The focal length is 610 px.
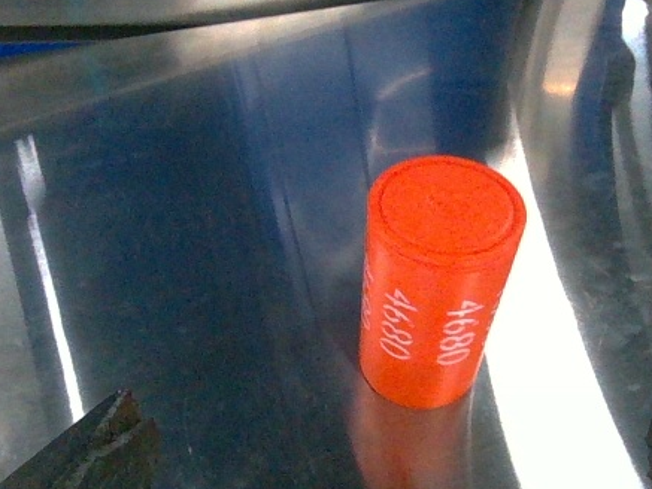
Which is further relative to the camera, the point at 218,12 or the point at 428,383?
the point at 218,12

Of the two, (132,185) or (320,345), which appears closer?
(320,345)

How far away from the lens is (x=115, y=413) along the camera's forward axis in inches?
3.46

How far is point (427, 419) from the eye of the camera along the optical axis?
0.223m

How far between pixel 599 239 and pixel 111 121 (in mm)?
294

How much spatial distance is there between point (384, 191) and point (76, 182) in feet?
0.703

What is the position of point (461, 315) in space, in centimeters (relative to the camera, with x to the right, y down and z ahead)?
(4.2, 2.2, 18.4)

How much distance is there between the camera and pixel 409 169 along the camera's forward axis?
19.5 cm

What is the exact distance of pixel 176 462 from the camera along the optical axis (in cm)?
21.2

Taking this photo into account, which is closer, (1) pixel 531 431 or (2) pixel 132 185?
(1) pixel 531 431

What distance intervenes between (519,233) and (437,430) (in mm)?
87

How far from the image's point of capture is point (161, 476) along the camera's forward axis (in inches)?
8.21

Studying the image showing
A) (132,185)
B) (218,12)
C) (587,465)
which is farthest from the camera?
(218,12)

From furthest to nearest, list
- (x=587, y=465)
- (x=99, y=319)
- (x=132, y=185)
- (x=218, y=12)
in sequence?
(x=218, y=12), (x=132, y=185), (x=99, y=319), (x=587, y=465)

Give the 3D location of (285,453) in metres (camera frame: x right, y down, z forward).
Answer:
(-0.015, 0.076, 0.214)

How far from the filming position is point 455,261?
17.0cm

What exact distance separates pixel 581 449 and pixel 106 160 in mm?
289

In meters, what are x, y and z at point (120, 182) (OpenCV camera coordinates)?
(-0.113, -0.034, 0.336)

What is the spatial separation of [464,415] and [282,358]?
7.6 centimetres

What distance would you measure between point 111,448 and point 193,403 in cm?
15.3

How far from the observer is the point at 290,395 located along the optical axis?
23.2cm

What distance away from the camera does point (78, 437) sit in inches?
3.27

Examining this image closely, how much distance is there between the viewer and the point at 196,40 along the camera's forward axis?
45.0 cm
